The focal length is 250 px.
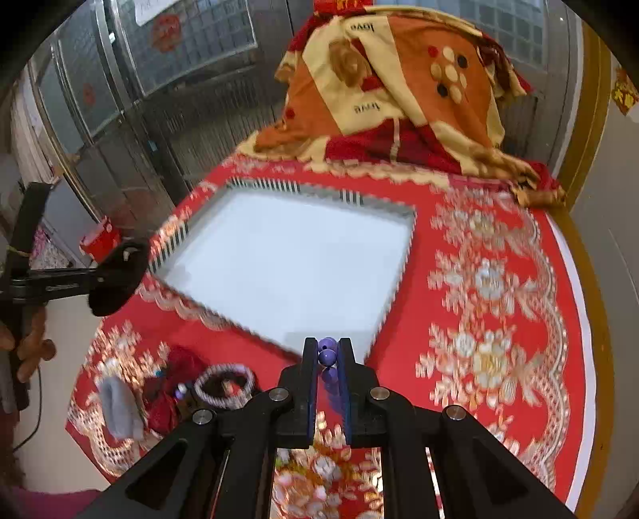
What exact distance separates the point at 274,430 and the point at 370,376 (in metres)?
0.04

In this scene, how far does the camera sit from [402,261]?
0.28 metres

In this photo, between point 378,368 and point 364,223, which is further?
point 364,223

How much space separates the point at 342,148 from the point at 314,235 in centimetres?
23.5

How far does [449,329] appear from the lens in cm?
24.0

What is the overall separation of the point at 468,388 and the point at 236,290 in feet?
0.95

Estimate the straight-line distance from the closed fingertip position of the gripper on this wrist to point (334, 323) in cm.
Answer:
12.9

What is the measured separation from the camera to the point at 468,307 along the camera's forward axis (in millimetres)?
250

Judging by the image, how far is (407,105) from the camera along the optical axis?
0.39 metres

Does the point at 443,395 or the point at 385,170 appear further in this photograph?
the point at 385,170

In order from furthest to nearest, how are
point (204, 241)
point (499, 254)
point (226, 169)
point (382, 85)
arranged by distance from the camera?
1. point (226, 169)
2. point (382, 85)
3. point (204, 241)
4. point (499, 254)

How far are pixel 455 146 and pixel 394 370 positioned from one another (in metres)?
0.44

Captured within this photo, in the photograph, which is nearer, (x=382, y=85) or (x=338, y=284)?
(x=338, y=284)

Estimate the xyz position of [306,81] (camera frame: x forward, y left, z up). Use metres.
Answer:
(0.428, 0.036, 0.466)

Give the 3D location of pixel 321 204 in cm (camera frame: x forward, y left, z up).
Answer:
(36.7, 0.1, 12.1)

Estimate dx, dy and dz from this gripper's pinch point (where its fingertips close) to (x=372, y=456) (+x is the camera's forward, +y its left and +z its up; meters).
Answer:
(0.050, -0.045, -0.121)

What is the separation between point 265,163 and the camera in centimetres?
49.4

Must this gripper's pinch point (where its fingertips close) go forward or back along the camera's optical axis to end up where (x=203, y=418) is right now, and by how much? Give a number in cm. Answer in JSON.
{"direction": "back", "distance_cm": 7.3}

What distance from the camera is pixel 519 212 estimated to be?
329 millimetres

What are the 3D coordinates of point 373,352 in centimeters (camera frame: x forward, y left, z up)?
(23.9, -5.2, -7.0)

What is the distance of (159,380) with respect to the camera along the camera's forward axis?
21.3cm

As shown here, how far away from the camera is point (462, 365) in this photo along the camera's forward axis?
0.21 m

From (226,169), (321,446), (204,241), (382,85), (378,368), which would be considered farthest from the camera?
(226,169)

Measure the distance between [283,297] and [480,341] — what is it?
0.23m

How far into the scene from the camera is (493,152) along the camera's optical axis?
35.2 cm

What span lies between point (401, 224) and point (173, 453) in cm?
34.5

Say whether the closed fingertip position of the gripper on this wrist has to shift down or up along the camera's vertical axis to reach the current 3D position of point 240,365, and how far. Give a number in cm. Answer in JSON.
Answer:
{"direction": "down", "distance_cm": 4.9}
